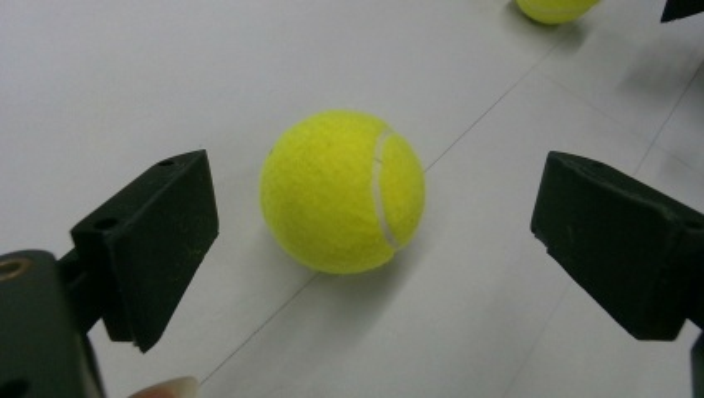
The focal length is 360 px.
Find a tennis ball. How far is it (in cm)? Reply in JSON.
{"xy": [341, 183], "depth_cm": 11.8}
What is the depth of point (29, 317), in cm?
5.0
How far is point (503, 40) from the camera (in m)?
0.273
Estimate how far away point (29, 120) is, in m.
0.187
